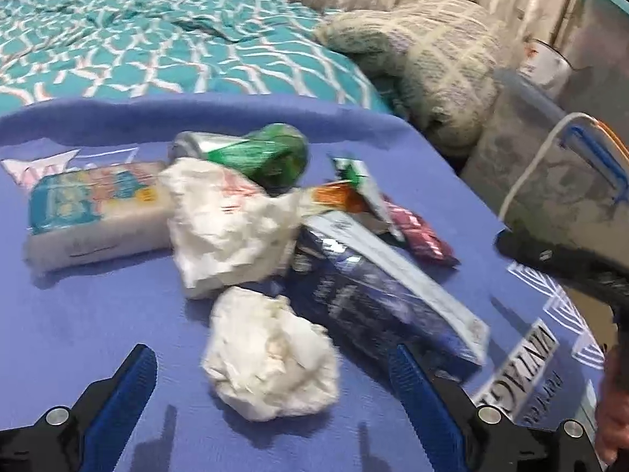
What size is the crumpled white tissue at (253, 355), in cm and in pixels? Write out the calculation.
Physical size ≈ 5.9 cm
Edge pixels: (206, 346), (339, 372)
Size in pixels = √((339 - 206)² + (372 - 346)²) = 136 px
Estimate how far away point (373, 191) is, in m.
0.245
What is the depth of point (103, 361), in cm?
14.8
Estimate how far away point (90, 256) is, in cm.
17.7
